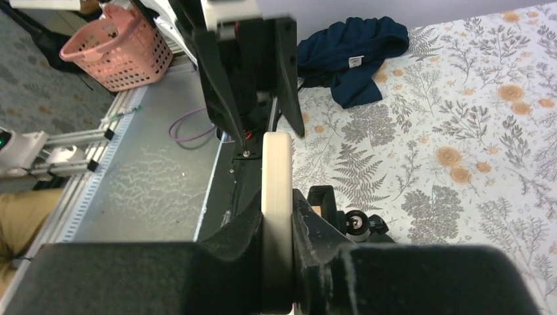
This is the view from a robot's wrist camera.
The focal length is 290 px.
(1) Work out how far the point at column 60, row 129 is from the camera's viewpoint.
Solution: 1909mm.
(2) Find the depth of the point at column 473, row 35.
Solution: 625mm.
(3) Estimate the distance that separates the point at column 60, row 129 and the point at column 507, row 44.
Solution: 2378mm.
